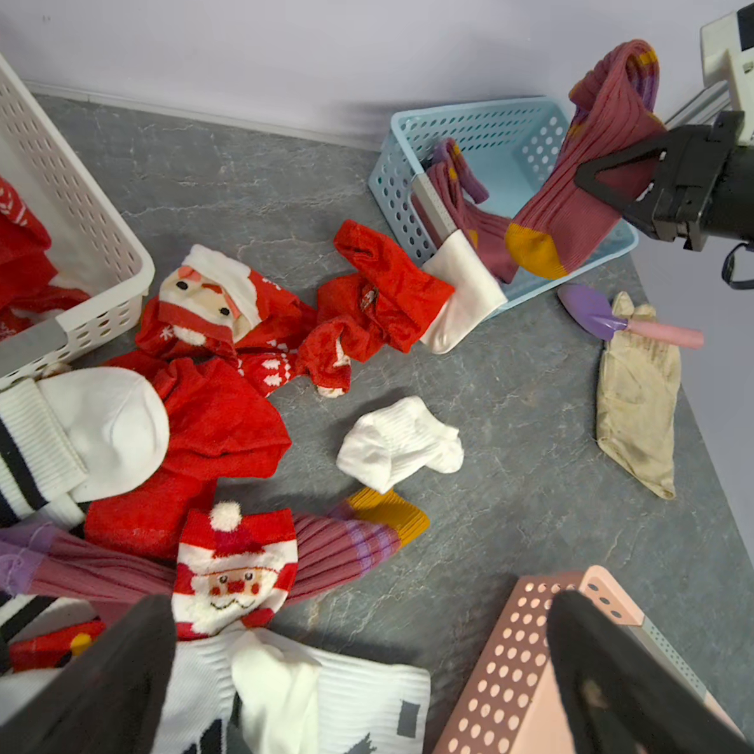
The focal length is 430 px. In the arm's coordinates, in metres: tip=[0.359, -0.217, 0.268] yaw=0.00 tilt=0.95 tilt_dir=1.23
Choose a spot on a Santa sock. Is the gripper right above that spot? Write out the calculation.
Santa sock: pixel (234, 552)
Going straight down, the gripper lands at: (215, 590)
Error right in the picture ≈ 0.012 m
Error up in the picture ≈ 0.021 m
Picture right, in the arm's axes = (cos(yaw), sin(yaw)) = (cos(0.00), sin(0.00)) = (1.000, 0.000)
Picture up, in the arm's axes = (-sin(yaw), cos(yaw)) = (0.000, 1.000)
Move = error right * picture right + error up * picture up = 0.012 * (1.000, 0.000) + 0.021 * (0.000, 1.000) = (0.012, 0.021) m
Goal = tip + move = (0.359, -0.217) + (0.012, 0.021) = (0.371, -0.196) m
Length of the move = sqrt(0.012^2 + 0.021^2) = 0.024 m
Lined up (within 0.02 m)? 0.024 >= 0.02, so no
